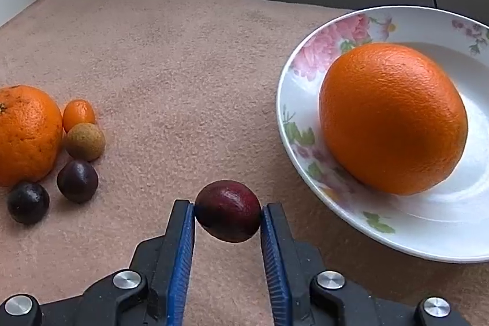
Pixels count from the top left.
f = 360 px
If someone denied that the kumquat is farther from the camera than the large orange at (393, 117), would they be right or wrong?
wrong
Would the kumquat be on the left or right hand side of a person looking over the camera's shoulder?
left
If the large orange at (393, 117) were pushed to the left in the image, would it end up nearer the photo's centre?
yes
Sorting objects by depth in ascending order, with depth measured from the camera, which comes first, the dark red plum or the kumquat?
the dark red plum
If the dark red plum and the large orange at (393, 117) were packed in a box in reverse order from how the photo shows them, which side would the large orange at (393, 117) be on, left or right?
left
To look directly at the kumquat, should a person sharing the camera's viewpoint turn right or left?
left
